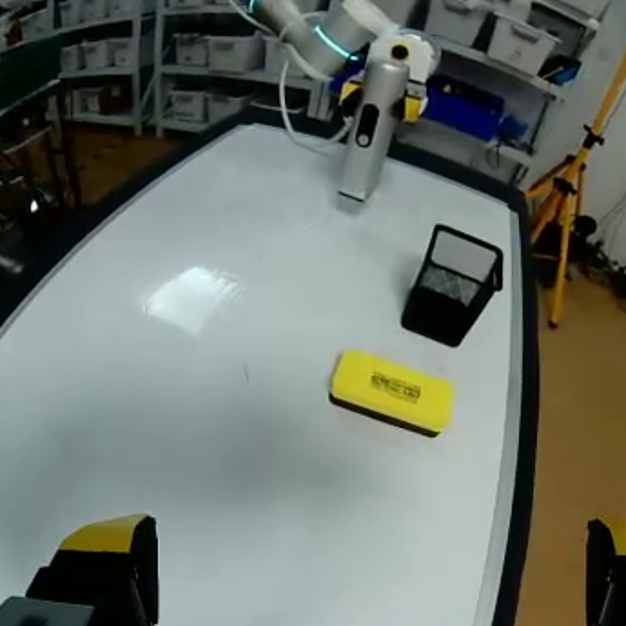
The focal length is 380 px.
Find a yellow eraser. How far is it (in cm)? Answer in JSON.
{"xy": [376, 387], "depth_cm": 33.7}
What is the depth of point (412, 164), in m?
0.682
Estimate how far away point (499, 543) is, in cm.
29.9
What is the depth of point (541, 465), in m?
1.269
